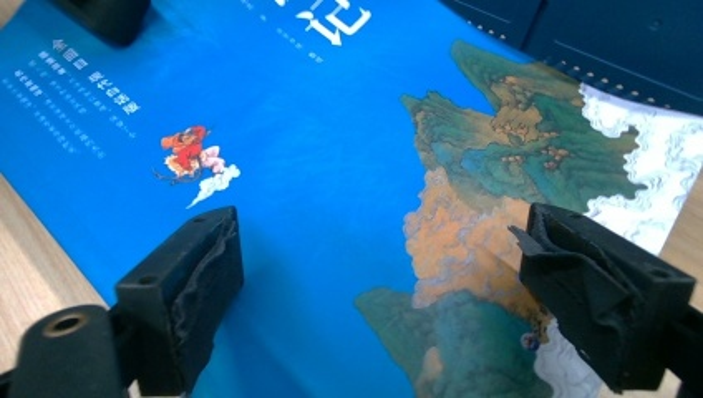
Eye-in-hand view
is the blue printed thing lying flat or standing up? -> it's lying flat on the surface.
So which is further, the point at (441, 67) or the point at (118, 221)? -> the point at (441, 67)
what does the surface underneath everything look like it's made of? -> it looks like light-coloured wood or a wood-effect laminate.
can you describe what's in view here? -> a big blue printed sheet or cover with white chinese writing, a small figure in red on a cloud and a painting of green and brown mountains lies on a light wooden surface. two black gripper fingers reach in from the bottom corners. there's something dark blue with a row of small holes or dots along its edge at the top right, and a dark object at the top left.
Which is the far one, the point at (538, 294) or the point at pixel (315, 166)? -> the point at pixel (315, 166)
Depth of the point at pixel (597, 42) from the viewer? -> roughly 13.6 centimeters
